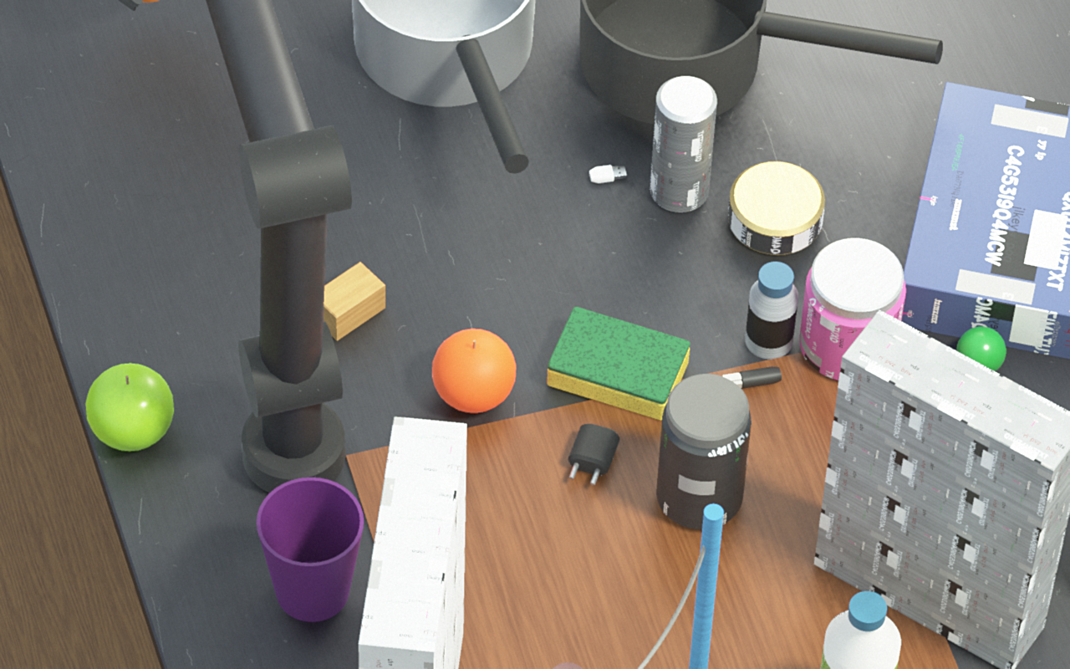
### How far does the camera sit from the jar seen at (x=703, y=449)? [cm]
roughly 351 centimeters

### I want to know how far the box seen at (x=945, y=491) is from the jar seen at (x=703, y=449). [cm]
roughly 22 centimeters

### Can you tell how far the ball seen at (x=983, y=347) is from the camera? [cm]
roughly 368 centimeters

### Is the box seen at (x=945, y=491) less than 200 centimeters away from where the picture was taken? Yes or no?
no

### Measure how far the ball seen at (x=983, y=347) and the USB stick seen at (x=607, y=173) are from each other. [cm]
roughly 39 centimeters

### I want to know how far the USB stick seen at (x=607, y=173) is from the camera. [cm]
roughly 382 centimeters

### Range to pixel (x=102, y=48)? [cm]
roughly 391 centimeters

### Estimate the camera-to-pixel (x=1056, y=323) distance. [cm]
roughly 369 centimeters

